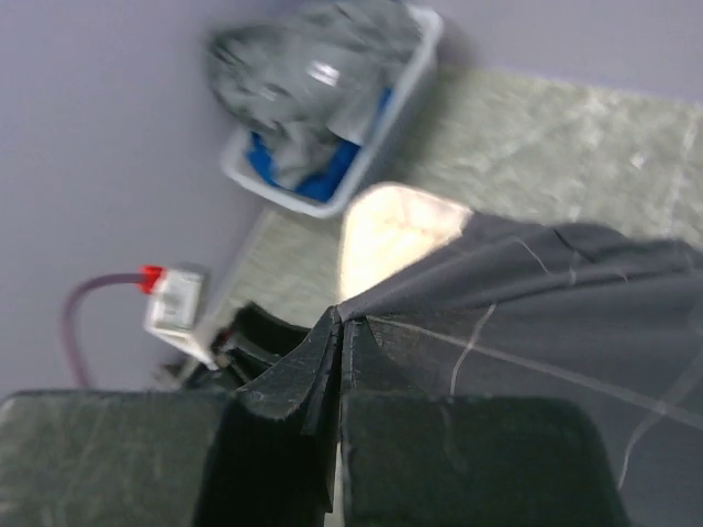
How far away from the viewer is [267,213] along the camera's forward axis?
31.35 inches

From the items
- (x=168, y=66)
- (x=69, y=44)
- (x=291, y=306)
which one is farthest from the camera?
(x=291, y=306)

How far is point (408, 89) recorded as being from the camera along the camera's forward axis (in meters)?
0.607

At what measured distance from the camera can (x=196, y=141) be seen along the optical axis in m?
0.674

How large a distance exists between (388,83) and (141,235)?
0.438m

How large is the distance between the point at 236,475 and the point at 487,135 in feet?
2.177

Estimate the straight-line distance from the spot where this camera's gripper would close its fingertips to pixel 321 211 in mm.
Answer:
464

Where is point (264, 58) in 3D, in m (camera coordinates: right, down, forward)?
(-0.137, -0.290, 0.614)

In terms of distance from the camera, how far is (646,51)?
493 millimetres

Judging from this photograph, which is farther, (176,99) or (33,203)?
(176,99)

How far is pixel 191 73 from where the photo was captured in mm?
628

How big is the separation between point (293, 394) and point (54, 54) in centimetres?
61.1

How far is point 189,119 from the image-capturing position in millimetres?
652

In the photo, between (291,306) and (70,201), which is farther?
(291,306)

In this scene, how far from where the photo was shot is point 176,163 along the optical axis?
0.663 meters

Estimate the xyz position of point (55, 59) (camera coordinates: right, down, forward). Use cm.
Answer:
(-35.9, -23.8, 50.3)

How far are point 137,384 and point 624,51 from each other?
894mm

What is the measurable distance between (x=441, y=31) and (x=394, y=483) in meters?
0.685

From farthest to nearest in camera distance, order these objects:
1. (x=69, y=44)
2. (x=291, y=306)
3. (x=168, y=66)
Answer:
(x=291, y=306) → (x=168, y=66) → (x=69, y=44)

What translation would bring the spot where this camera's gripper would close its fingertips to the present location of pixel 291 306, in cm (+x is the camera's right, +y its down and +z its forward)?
(-10.7, 5.6, 55.7)

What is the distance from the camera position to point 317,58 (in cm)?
60.3

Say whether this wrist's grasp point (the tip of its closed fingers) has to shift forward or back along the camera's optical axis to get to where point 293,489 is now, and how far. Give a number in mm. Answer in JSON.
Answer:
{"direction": "back", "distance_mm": 90}

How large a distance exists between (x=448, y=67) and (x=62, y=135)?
570 mm

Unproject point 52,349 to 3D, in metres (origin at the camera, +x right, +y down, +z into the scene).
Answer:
(-0.454, 0.131, 0.629)

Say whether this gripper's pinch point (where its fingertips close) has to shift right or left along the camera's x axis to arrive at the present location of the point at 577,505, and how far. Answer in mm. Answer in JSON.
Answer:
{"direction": "right", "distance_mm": 20}

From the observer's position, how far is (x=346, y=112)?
1.923ft
